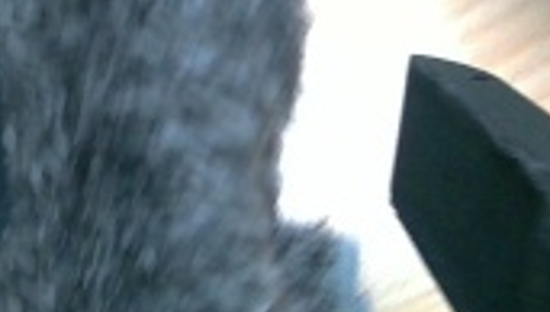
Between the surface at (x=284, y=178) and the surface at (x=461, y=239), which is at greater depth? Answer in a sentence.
From the camera's viewpoint, the farther of the surface at (x=284, y=178) and the surface at (x=461, y=239) is the surface at (x=284, y=178).
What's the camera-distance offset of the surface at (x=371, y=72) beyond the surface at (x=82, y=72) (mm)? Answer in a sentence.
The difference in camera distance, the surface at (x=371, y=72) minus the surface at (x=82, y=72), is 31 mm.
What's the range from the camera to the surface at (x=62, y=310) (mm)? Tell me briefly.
The surface at (x=62, y=310) sits 113 mm from the camera.
